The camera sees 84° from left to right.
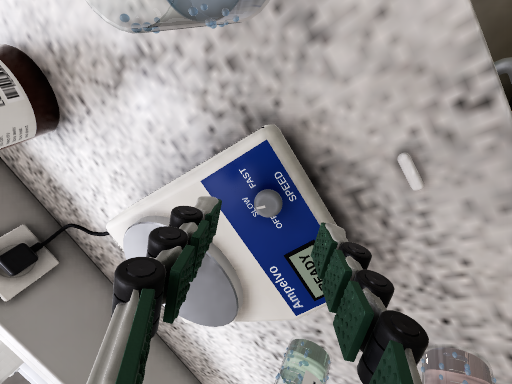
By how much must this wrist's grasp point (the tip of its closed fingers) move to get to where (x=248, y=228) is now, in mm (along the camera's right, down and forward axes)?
(-12, 3, 78)

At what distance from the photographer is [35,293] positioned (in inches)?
17.72

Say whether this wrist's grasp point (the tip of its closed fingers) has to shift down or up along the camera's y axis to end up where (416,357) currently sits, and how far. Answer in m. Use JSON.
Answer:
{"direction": "down", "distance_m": 0.023}

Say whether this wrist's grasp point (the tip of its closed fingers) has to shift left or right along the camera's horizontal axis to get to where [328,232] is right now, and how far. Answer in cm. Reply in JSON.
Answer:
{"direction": "right", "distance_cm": 3.2}

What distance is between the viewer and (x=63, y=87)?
12.49 inches

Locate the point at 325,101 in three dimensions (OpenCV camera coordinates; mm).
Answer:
(50, -65, 204)

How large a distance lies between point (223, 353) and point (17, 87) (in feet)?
1.547

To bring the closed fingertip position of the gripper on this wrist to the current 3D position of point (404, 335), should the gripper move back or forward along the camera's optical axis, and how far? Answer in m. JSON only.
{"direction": "back", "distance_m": 0.061}

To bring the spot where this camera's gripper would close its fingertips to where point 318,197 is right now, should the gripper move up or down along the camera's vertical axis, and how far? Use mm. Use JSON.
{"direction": "up", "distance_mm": 22}

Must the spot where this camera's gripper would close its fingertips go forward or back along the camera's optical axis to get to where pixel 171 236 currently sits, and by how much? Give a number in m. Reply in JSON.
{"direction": "back", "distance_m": 0.039}

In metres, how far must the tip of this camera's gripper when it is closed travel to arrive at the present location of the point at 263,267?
0.095

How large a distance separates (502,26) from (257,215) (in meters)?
1.000

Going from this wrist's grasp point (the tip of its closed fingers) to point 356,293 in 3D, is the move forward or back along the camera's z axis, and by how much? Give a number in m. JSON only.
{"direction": "back", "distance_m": 0.044}

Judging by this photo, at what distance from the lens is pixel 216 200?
0.154 metres

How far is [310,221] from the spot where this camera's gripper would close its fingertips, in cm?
8.2

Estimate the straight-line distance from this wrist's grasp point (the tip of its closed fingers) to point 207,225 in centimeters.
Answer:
3.6

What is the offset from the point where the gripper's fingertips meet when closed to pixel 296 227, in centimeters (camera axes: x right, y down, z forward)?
(2.6, 0.1, 7.5)

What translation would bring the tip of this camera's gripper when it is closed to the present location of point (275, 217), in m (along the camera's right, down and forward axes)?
(0.009, -0.007, 0.074)

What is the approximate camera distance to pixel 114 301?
86 millimetres

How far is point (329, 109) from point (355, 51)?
0.131 feet
